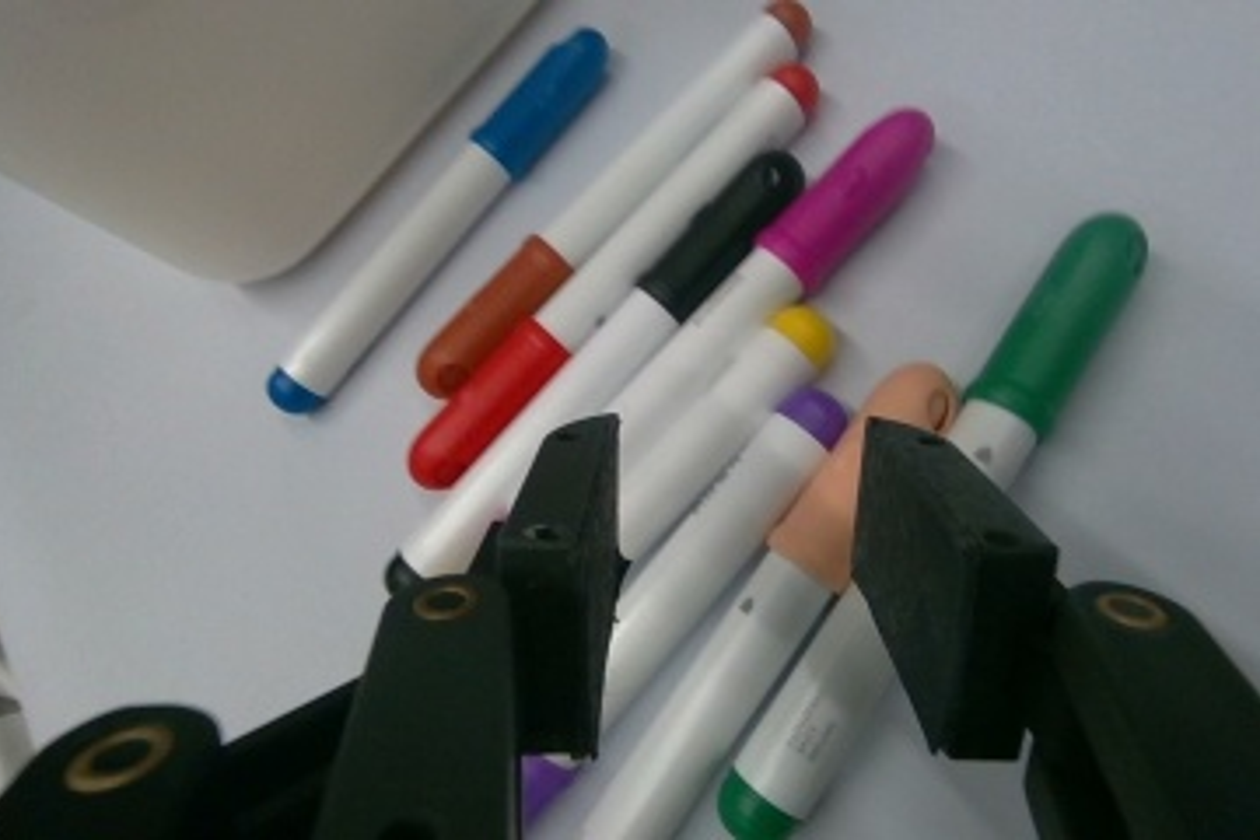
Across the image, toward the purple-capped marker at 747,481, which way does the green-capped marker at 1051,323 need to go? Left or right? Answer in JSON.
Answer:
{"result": "left"}
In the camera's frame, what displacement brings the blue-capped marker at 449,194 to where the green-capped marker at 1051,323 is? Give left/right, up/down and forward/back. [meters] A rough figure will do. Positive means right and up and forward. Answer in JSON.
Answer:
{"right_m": 0.13, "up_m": -0.04, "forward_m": -0.07}
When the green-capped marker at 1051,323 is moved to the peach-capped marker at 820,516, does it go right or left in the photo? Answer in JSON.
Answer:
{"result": "left"}
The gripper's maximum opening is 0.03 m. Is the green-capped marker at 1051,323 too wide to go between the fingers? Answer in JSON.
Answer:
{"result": false}
